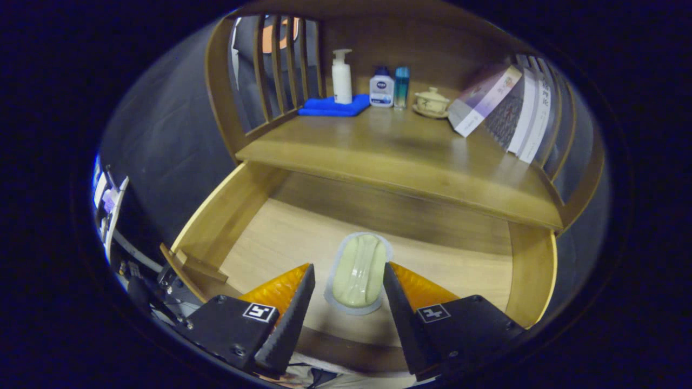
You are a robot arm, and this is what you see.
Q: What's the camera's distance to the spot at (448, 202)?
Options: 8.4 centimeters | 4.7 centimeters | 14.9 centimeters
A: 14.9 centimeters
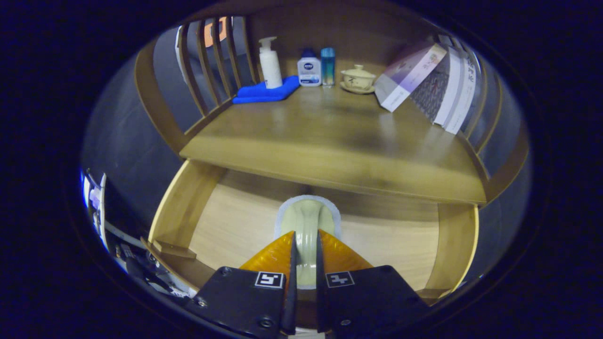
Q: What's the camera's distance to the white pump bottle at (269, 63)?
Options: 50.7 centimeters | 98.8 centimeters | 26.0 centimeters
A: 26.0 centimeters
